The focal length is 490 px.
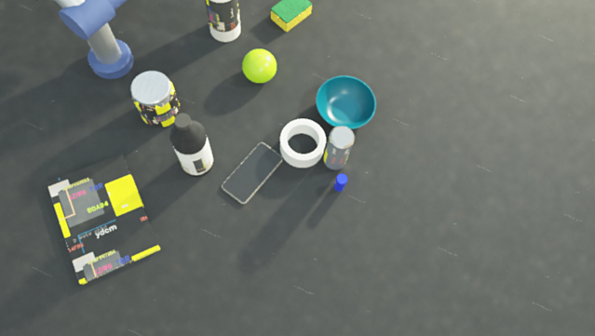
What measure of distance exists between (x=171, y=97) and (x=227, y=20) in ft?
0.809

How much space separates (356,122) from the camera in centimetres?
117.8

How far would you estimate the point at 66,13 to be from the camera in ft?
3.271

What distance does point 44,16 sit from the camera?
4.101 feet

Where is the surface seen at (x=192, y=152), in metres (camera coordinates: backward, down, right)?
(-0.988, -0.032, -0.208)

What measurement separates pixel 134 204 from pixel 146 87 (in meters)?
0.251

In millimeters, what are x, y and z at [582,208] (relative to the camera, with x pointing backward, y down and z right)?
(-1139, 98, 691)

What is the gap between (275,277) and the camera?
1046 millimetres

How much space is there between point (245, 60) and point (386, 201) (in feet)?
1.555

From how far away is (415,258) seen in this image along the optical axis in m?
1.075

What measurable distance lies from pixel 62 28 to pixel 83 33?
262 millimetres

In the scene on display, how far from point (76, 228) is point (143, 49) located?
1.515 feet

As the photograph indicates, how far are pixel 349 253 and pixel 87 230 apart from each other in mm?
551

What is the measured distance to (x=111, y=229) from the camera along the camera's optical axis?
3.459 ft

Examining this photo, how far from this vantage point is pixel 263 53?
1.162 m

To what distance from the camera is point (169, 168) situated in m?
1.123

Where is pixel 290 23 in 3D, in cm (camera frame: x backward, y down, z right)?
(-125.3, -37.4, -1.9)

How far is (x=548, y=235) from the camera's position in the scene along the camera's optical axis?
1.109 metres
